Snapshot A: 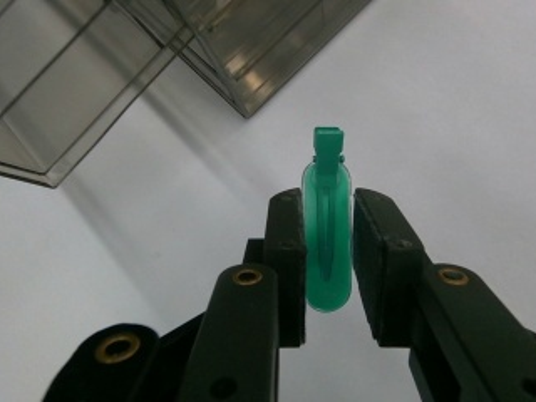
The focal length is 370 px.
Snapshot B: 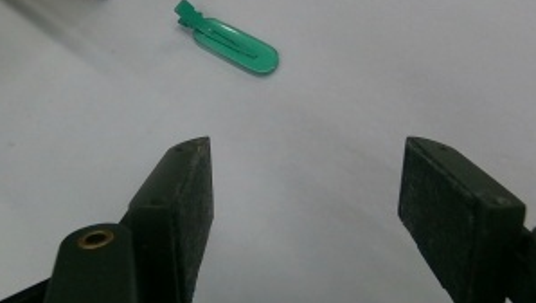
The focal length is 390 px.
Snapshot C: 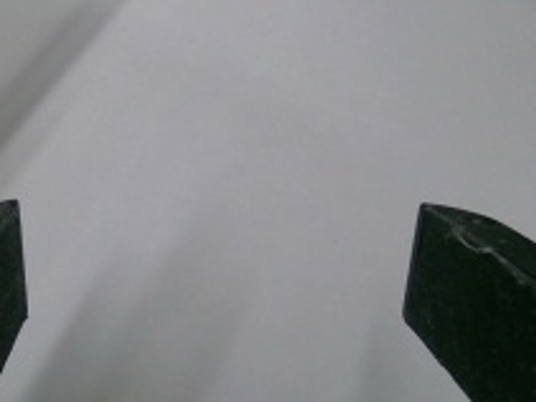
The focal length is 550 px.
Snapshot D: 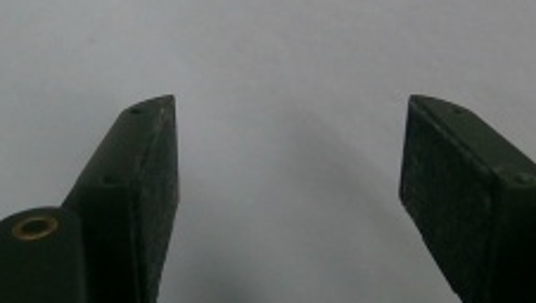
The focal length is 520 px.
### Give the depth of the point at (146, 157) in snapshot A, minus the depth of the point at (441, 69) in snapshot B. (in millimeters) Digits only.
46

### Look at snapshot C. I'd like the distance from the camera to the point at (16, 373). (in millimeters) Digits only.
120

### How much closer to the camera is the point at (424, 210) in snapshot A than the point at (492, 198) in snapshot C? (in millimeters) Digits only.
30

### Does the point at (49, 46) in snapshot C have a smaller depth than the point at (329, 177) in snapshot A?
No

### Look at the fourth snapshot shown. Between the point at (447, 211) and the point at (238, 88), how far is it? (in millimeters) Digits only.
76

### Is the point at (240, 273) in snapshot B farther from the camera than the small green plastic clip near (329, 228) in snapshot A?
Yes

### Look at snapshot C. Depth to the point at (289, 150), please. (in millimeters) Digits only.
182

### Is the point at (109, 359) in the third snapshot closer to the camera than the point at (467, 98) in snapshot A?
Yes

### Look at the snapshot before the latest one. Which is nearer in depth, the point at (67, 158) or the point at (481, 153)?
point at (67, 158)

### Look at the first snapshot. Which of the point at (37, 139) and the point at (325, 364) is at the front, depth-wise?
point at (37, 139)

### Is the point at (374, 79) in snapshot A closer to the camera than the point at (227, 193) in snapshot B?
No

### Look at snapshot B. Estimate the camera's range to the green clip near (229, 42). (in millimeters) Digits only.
179

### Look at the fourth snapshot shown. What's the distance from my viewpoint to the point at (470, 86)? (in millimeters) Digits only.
145

